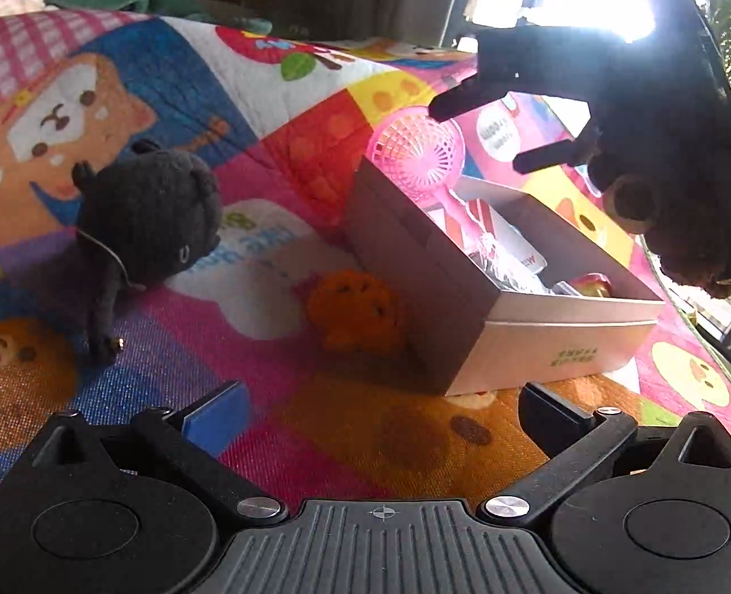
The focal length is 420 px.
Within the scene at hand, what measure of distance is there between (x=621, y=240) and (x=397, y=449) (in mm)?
537

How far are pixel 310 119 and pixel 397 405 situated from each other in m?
0.273

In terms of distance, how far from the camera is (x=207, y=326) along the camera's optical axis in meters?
0.212

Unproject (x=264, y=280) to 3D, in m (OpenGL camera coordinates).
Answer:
(-0.064, 0.010, -0.262)

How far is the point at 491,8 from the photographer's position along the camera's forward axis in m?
2.475

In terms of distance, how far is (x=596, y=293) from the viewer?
28.8cm

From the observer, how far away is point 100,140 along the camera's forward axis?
29.5cm

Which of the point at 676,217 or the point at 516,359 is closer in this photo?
the point at 676,217

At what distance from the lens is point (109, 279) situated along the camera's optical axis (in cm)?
17.3

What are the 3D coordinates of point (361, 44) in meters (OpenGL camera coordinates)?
(-0.011, 0.448, -0.659)

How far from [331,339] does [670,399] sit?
294 mm

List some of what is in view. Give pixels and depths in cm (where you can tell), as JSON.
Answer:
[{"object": "open cardboard box", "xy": [465, 298], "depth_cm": 20.8}, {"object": "clear bag", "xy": [506, 267]}, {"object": "orange plush", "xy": [355, 310], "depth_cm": 22.9}, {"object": "black plush", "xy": [146, 217], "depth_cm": 18.5}]

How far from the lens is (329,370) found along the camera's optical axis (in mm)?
214

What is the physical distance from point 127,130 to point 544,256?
40.5 centimetres

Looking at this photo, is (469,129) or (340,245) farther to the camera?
(469,129)

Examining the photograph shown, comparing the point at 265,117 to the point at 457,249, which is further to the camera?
the point at 265,117

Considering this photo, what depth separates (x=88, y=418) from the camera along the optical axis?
0.140 metres

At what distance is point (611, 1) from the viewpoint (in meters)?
1.706
